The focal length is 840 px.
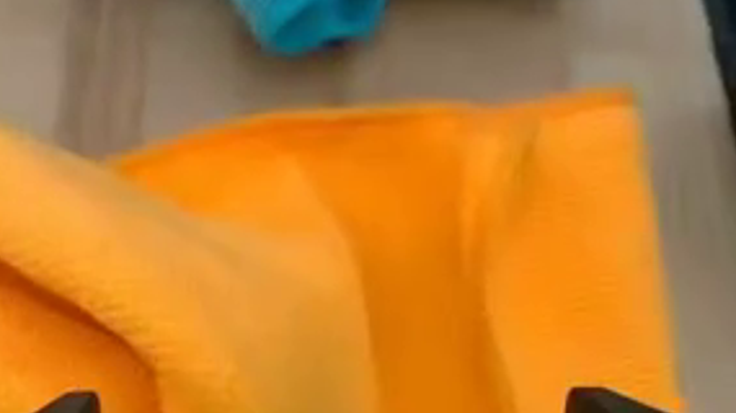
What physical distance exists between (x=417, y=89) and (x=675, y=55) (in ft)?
0.27

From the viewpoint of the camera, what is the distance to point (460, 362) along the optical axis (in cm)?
18.3

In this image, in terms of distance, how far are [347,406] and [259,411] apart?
28 millimetres

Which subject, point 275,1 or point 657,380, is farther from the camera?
point 275,1

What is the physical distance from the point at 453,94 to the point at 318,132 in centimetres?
5.0

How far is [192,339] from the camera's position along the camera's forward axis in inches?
4.99

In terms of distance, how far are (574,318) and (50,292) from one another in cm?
10.9

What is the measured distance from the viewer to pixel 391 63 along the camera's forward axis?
24.7 centimetres

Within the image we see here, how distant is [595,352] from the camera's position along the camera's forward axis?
183 millimetres

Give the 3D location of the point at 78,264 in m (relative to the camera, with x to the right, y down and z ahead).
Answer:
(-0.046, 0.009, 0.129)

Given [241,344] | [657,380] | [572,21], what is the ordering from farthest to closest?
[572,21] → [657,380] → [241,344]

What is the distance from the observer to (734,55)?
27.5cm

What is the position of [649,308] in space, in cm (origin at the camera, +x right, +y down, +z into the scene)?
(6.0, 2.3, 19.1)

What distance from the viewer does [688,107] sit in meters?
0.26

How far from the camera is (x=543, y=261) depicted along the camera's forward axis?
184 mm

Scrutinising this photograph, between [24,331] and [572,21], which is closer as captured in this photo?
[24,331]

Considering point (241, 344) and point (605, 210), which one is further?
point (605, 210)

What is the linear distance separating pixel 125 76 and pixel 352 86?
0.06 metres

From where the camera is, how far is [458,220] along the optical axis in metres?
0.18

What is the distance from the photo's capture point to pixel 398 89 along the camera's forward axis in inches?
9.54

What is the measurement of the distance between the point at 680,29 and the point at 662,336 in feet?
0.40

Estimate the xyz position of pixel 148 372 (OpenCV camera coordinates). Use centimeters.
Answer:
(-3.5, 2.7, 13.0)

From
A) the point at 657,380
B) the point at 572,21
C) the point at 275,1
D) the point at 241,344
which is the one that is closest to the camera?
the point at 241,344
